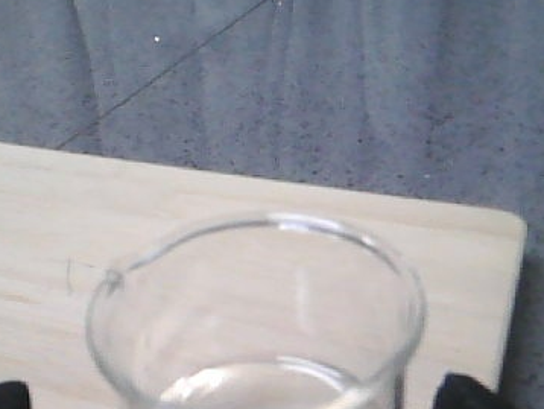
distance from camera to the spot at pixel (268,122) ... 35.7 cm
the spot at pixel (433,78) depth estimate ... 39.4 cm
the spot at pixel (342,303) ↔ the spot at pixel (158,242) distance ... 6.5 cm
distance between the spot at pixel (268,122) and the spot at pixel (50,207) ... 13.1 cm
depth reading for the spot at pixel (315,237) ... 23.0 cm
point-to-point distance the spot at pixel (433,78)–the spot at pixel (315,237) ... 19.3 cm
